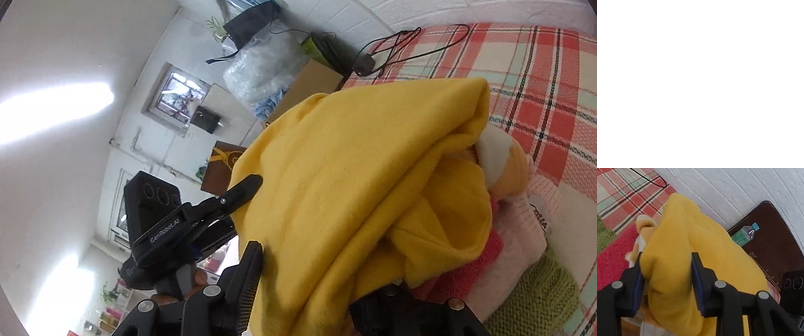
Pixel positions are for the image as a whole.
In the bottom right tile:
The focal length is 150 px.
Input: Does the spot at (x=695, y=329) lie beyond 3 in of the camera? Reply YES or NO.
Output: YES
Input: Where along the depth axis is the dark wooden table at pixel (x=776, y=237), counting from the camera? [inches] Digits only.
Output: 24.0
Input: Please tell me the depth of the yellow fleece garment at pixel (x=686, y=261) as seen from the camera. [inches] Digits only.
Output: 4.6
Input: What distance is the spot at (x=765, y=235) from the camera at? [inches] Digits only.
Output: 24.2
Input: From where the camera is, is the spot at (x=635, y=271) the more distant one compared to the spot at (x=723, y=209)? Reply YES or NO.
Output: NO
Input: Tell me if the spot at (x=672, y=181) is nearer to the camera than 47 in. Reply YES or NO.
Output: YES
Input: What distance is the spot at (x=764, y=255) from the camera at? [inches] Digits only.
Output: 26.9
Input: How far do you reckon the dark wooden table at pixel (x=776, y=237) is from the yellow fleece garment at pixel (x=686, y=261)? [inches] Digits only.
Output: 24.0
